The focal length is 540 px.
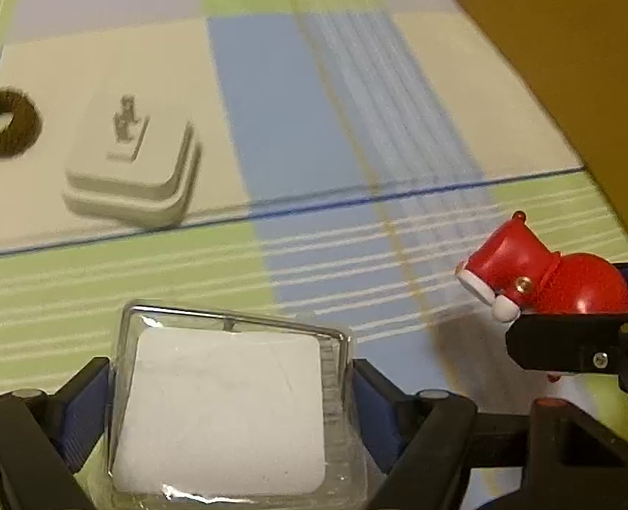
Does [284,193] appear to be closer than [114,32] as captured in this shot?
Yes

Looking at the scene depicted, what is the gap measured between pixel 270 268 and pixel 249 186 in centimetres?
5.1

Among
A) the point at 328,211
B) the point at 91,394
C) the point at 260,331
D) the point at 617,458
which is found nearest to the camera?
the point at 617,458

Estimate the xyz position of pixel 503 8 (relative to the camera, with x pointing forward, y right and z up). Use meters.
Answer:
(0.380, 0.155, 0.190)

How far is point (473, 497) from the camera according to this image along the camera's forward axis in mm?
215

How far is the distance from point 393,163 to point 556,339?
0.176m

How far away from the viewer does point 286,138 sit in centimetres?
30.9

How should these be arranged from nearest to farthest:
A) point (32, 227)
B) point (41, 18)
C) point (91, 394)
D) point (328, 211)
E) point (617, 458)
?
point (617, 458) < point (91, 394) < point (32, 227) < point (328, 211) < point (41, 18)

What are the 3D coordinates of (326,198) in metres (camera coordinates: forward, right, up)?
(0.292, 0.007, 0.030)

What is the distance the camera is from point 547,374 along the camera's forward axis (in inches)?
10.17

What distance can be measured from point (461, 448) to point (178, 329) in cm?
9.5

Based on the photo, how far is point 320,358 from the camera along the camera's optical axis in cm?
15.6

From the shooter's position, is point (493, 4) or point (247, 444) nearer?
point (247, 444)

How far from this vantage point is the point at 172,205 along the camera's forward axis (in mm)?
253

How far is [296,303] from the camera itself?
0.837 ft

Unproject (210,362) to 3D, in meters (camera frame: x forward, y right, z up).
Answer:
(0.149, -0.029, -0.030)

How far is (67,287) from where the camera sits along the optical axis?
23.6 cm

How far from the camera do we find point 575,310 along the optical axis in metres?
0.166

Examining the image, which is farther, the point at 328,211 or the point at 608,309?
the point at 328,211

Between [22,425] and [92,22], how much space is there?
0.340 metres

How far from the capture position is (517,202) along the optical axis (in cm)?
31.9

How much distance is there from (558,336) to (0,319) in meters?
0.230

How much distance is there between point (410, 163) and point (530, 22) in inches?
6.42
